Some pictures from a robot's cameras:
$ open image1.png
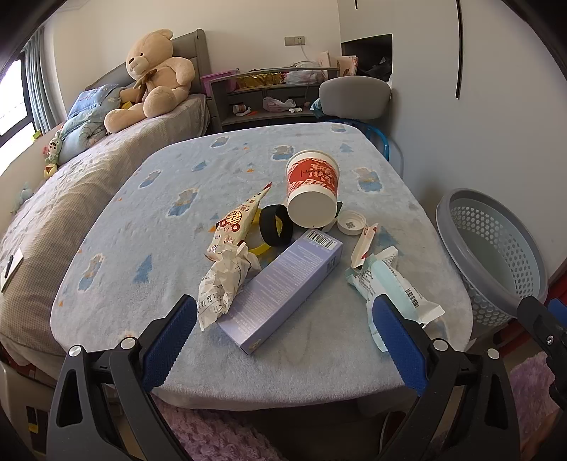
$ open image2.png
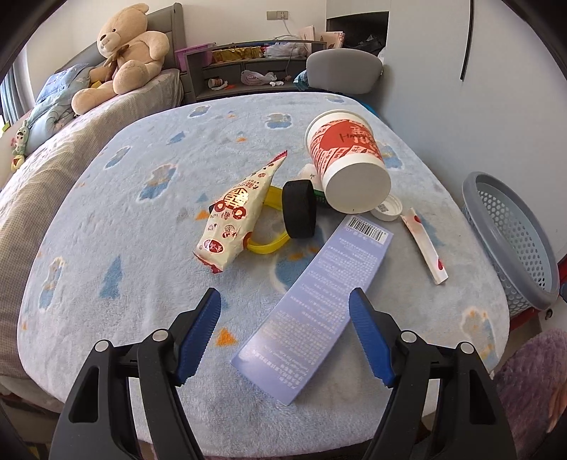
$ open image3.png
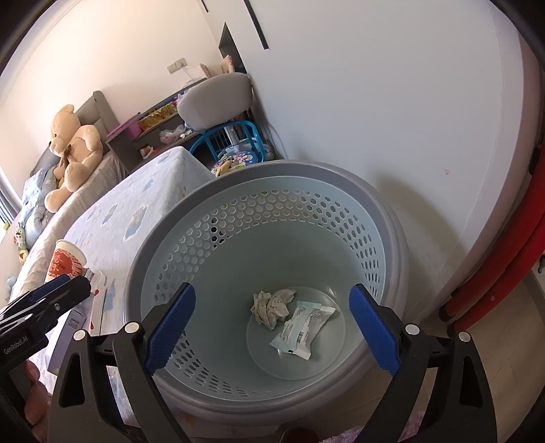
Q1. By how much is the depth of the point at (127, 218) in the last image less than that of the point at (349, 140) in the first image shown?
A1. 14.6 centimeters

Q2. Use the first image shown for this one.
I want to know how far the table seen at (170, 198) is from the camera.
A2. roughly 38.8 centimeters

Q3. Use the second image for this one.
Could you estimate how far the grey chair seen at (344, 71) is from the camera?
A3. roughly 69.1 centimeters

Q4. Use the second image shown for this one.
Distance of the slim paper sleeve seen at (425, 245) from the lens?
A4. roughly 18.0 centimeters

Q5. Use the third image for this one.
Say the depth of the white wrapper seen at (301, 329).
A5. roughly 31.4 centimeters

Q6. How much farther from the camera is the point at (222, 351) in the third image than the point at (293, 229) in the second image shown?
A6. 10.0 centimeters

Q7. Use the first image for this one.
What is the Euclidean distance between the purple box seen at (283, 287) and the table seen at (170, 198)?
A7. roughly 32.2 centimeters

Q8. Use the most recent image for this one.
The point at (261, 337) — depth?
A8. roughly 34.9 centimeters

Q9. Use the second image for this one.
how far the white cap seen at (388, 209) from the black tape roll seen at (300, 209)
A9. roughly 12.5 centimeters

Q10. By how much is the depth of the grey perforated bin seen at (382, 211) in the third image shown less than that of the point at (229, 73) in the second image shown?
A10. 98.8 centimeters

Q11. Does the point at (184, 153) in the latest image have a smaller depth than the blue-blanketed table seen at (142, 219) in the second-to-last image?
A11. no

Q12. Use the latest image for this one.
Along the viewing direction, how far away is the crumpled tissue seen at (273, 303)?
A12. roughly 35.4 centimeters

